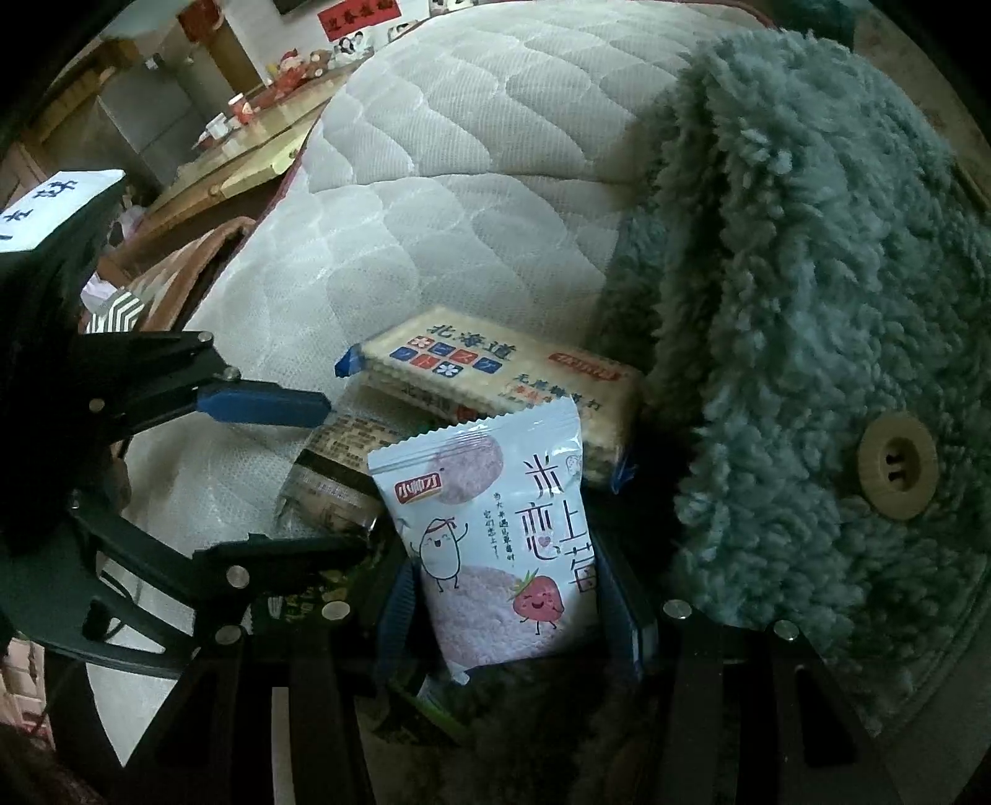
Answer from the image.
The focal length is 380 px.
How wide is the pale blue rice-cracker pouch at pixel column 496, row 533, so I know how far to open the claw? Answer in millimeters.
49 mm.

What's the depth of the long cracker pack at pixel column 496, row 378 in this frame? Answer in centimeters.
13.5 cm.

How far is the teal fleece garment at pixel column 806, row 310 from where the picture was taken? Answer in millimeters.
67 mm.

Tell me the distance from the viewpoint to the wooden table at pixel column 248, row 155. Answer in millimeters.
432 mm.

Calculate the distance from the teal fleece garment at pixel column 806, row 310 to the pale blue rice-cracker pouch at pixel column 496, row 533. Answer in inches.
4.0 in.

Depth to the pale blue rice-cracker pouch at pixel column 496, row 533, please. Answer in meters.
0.101 m.

